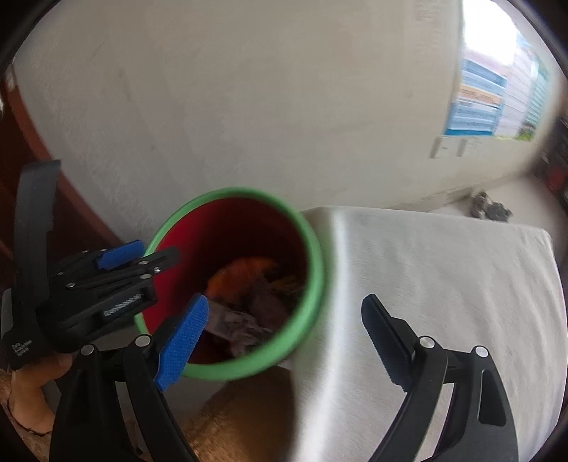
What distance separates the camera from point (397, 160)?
571 millimetres

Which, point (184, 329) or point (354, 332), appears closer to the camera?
point (184, 329)

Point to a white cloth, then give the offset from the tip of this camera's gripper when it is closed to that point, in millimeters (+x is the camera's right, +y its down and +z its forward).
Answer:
(426, 284), offset (162, 15, 79)

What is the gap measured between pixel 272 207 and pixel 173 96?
29.6cm

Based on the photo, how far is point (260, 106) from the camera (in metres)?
0.371

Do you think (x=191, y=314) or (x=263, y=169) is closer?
(x=191, y=314)

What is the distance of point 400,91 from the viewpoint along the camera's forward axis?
1.246 feet

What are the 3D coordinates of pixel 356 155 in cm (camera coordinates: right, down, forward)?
(19.2, -22.6, 52.8)

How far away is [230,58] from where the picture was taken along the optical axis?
0.275 metres

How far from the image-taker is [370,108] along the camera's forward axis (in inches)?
16.35

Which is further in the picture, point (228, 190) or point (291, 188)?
point (291, 188)

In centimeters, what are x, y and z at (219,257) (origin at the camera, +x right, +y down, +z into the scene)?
(-12.5, 3.3, 40.4)

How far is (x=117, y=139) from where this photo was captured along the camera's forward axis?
32.0cm

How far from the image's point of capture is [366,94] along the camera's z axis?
0.383 metres

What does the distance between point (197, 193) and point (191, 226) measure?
0.698 feet

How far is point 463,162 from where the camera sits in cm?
62.9

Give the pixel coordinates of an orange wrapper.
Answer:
(241, 274)

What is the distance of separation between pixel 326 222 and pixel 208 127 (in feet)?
1.023

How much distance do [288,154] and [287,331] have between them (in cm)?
41.2
